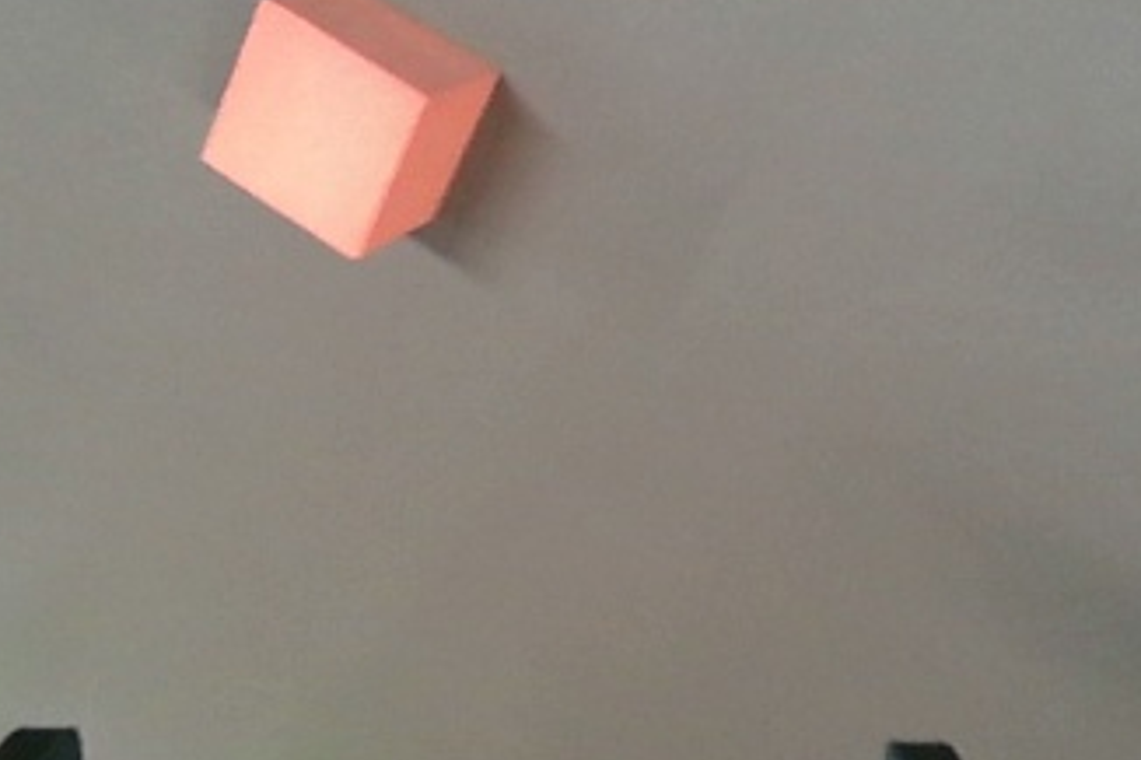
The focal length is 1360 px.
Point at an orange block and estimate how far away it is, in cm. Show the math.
Position in the image: (355, 106)
Edges: (242, 53), (452, 179)
Span in the image = sqrt((452 - 242)^2 + (179 - 53)^2) = 245 px
Actual span ≈ 7.9 cm
Depth = focal length * actual span / span in the image = 1360 * 7.9 / 245 = 43.9 cm
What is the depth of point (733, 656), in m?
0.49
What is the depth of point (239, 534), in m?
0.55
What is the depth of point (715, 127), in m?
0.44
